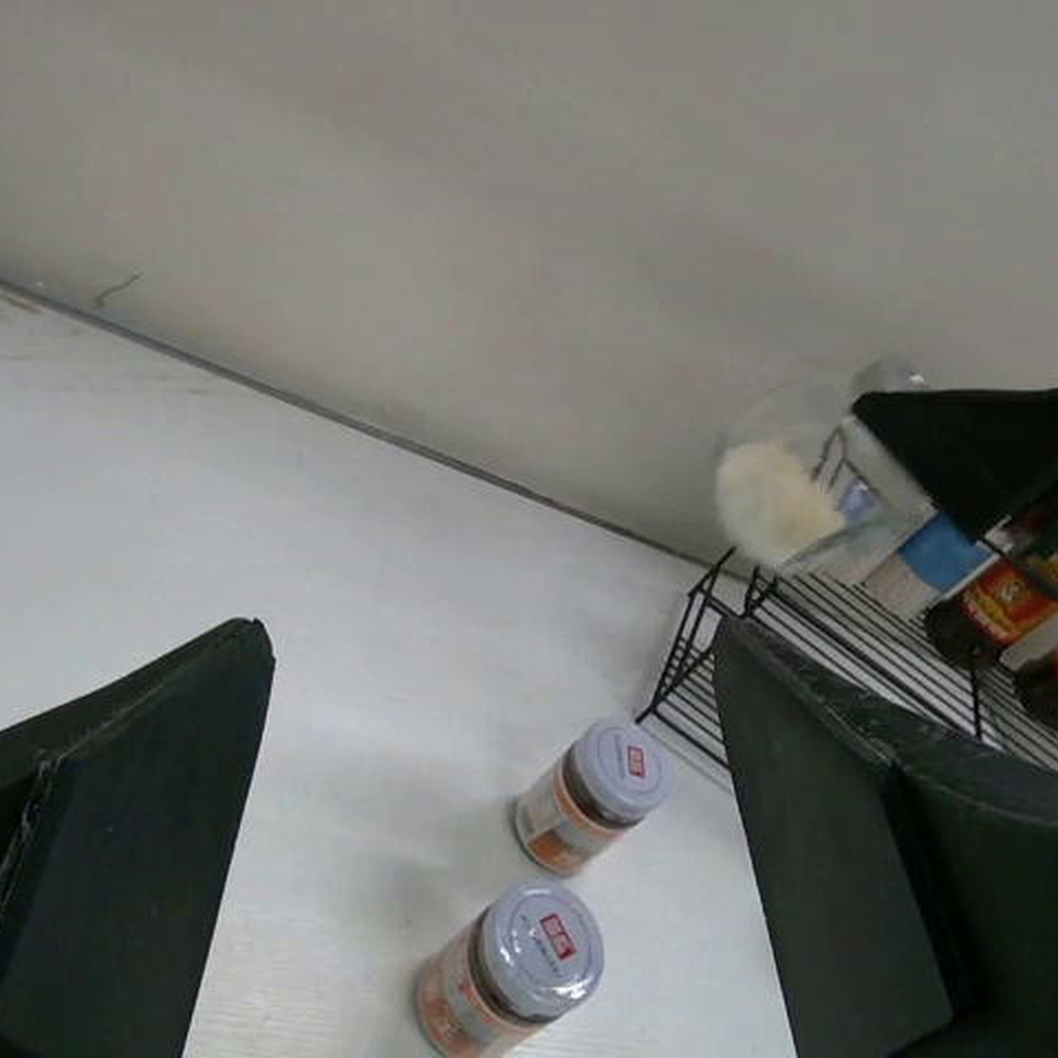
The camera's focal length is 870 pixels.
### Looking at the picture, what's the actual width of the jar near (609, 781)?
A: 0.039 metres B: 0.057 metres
B

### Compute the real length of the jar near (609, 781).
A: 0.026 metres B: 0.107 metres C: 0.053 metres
B

